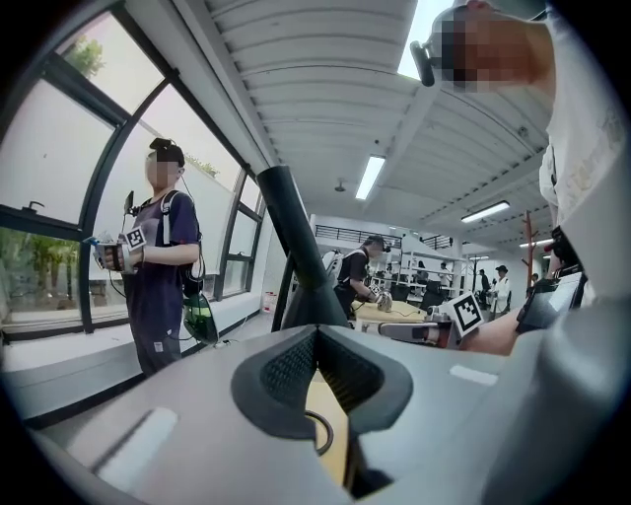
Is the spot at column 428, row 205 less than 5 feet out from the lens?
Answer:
no
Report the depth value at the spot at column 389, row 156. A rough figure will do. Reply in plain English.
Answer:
From the lens, the spot at column 389, row 156 is about 6 feet away.
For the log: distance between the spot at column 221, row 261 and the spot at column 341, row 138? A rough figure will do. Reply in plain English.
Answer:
Straight-line distance, the spot at column 221, row 261 to the spot at column 341, row 138: 8 feet.
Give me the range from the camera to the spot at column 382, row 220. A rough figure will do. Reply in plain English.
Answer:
The depth of the spot at column 382, row 220 is 13 feet.
